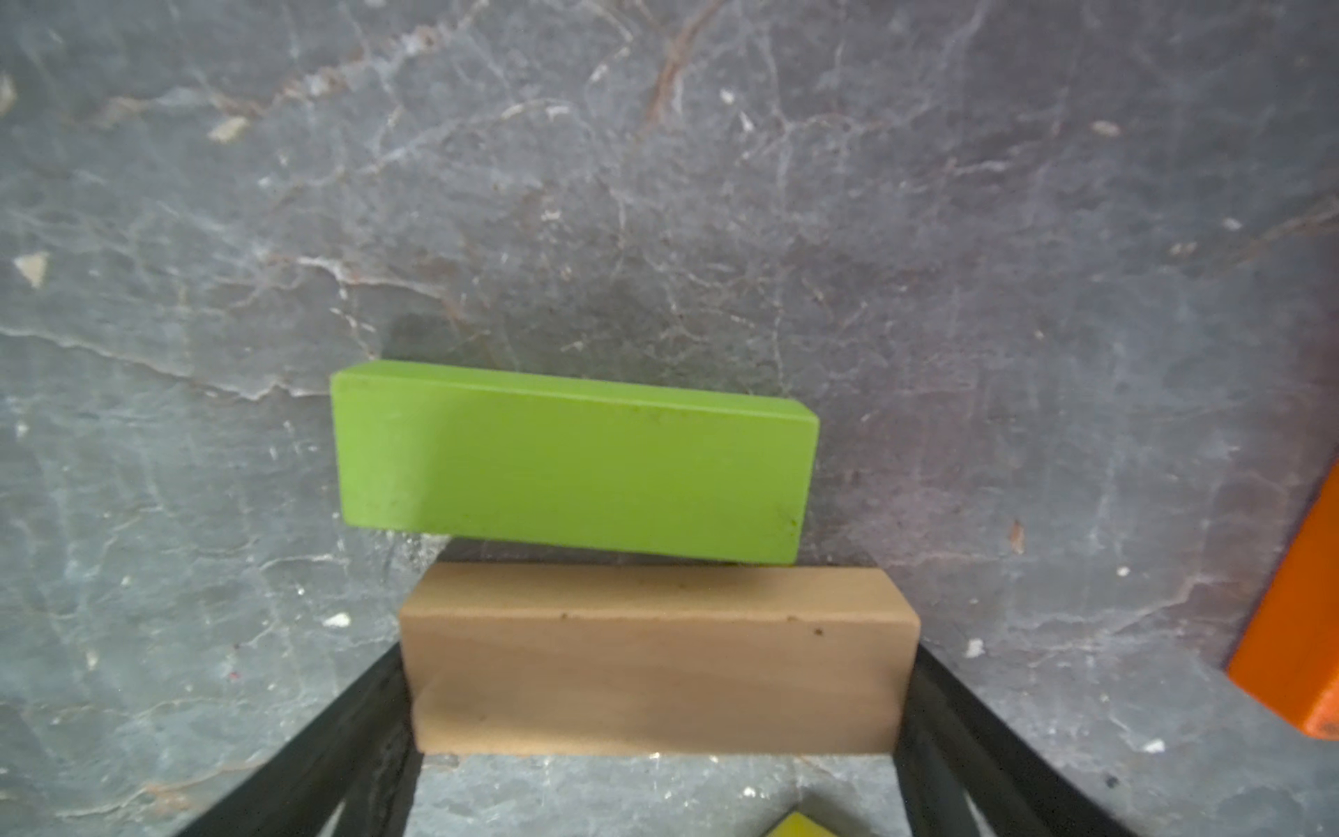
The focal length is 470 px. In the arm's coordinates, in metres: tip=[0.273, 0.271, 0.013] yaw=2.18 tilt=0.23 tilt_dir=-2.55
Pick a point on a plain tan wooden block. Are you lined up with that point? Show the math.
Plain tan wooden block: pixel (656, 658)
Where the gripper would land: (661, 672)
Error right in the picture ≈ 0.000 m
Error up in the picture ≈ 0.010 m
Picture right, in the arm's axes = (cos(yaw), sin(yaw)) = (cos(2.18), sin(2.18)) = (-0.572, 0.820)
Picture up, in the arm's axes = (-sin(yaw), cos(yaw)) = (-0.820, -0.572)
Move = error right · picture right + error up · picture up = 0.000 · (-0.572, 0.820) + 0.010 · (-0.820, -0.572) = (-0.008, -0.006) m
Target = tip + move = (0.273, 0.271) + (-0.008, -0.006) = (0.265, 0.265) m
Distance to move = √((-0.008)² + (-0.006)²) = 0.010 m
Lined up (within 0.02 m)? 0.010 < 0.02, so yes
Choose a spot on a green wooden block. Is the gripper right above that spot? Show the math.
Green wooden block: pixel (572, 464)
Where the gripper would land: (661, 672)
Error right in the picture ≈ -0.015 m
Error up in the picture ≈ 0.045 m
Picture right, in the arm's axes = (cos(yaw), sin(yaw)) = (cos(2.18), sin(2.18)) = (-0.572, 0.820)
Picture up, in the arm's axes = (-sin(yaw), cos(yaw)) = (-0.820, -0.572)
Move = error right · picture right + error up · picture up = -0.015 · (-0.572, 0.820) + 0.045 · (-0.820, -0.572) = (-0.028, -0.038) m
Target = tip + move = (0.273, 0.271) + (-0.028, -0.038) = (0.245, 0.233) m
Distance to move = √((-0.028)² + (-0.038)²) = 0.047 m
Lined up (within 0.02 m)? 0.047 ≥ 0.02, so no
